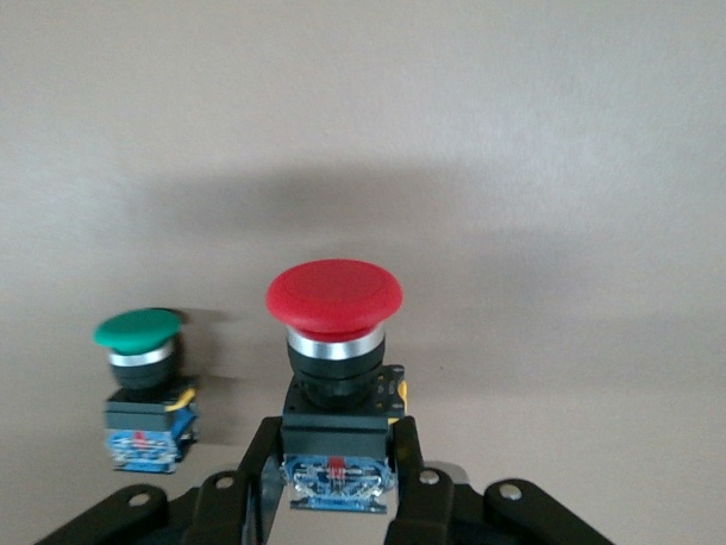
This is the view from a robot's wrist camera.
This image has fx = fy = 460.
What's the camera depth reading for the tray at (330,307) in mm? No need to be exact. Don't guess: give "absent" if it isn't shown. absent
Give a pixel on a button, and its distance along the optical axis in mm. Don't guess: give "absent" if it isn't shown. (335,343), 134 millimeters
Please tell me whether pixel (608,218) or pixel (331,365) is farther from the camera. pixel (608,218)
